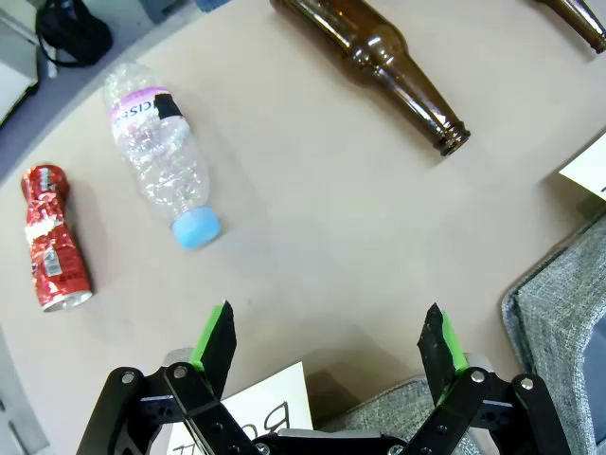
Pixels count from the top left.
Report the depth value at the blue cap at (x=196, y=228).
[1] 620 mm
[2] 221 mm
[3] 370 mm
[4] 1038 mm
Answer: [2] 221 mm
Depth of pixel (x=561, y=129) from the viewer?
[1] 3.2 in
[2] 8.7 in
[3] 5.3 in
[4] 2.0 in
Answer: [2] 8.7 in
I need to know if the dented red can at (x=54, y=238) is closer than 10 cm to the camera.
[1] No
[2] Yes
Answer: [1] No
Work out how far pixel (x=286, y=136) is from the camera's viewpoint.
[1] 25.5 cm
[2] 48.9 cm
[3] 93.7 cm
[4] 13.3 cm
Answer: [1] 25.5 cm
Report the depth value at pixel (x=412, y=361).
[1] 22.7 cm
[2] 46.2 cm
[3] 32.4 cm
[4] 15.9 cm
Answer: [1] 22.7 cm
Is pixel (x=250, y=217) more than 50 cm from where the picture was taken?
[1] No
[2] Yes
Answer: [1] No
